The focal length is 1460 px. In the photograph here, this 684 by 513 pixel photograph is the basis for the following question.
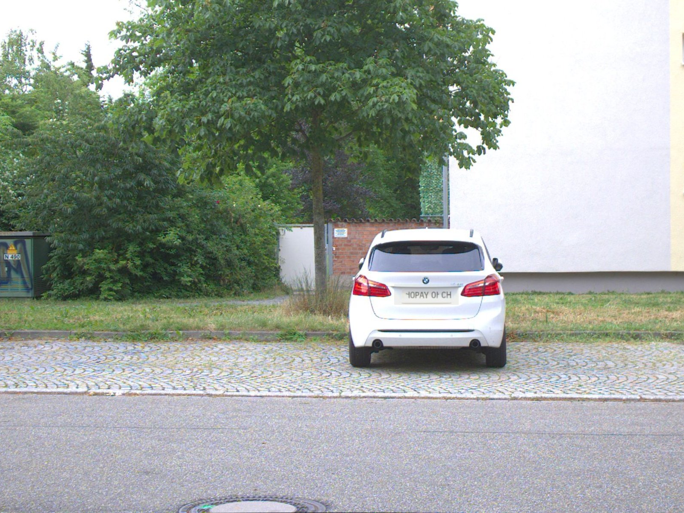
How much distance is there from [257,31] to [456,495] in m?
14.0

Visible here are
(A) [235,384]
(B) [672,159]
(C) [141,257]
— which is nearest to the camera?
(A) [235,384]

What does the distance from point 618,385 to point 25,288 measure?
17.9 m

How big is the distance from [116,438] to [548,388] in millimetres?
5822

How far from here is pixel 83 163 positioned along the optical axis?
93.8 feet

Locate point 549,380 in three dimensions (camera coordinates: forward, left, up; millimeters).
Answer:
(15468, -2192, -1299)

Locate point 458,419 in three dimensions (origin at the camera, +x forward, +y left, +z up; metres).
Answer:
(11.66, -0.93, -1.29)

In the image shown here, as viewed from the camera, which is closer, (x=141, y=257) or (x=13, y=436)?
(x=13, y=436)

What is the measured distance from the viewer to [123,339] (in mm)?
20291

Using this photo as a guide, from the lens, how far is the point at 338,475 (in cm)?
860

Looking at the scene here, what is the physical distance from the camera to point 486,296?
16101mm

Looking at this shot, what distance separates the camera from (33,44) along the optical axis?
6096cm

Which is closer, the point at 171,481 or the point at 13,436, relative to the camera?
the point at 171,481

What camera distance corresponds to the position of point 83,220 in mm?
28992

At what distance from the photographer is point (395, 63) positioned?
20184mm

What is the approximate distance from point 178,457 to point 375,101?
1139 centimetres

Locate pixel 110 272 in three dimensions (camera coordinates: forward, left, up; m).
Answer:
(28.78, 4.55, -0.32)

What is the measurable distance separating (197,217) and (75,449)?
20264 millimetres

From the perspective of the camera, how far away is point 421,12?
20.3 meters

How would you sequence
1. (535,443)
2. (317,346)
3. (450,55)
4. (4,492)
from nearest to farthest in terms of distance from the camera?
1. (4,492)
2. (535,443)
3. (317,346)
4. (450,55)

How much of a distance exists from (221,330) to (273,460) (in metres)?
11.3

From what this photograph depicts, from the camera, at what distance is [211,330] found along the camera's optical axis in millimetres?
20417
